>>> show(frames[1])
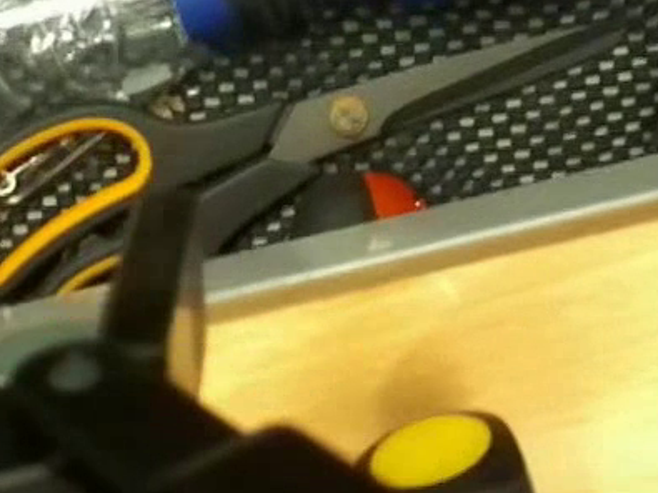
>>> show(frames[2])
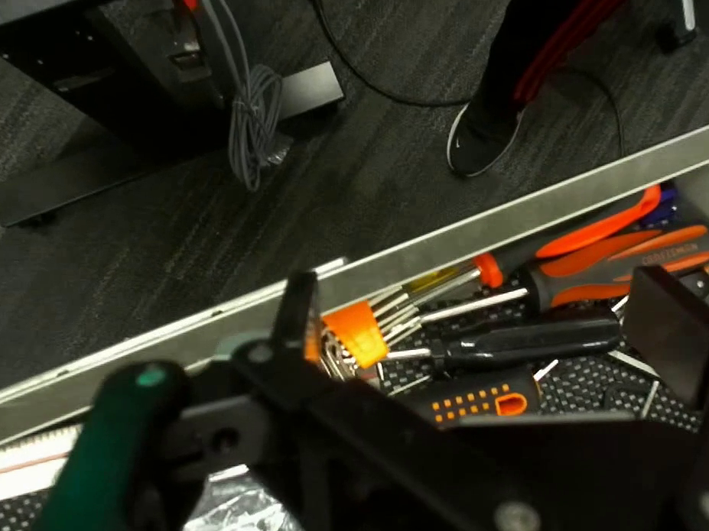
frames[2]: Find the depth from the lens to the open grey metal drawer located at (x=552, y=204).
274 mm.
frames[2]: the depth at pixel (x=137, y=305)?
1059 mm.
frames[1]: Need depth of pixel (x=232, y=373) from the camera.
240 mm.
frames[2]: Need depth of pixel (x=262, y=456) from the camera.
117 mm.
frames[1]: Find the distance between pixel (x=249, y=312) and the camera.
238 mm.
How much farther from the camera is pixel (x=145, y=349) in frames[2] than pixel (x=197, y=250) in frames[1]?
112 mm.
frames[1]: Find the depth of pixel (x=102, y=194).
336 mm.
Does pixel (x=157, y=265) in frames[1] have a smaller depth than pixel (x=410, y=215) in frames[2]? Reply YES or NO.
YES.
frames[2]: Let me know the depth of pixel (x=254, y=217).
1074 mm.
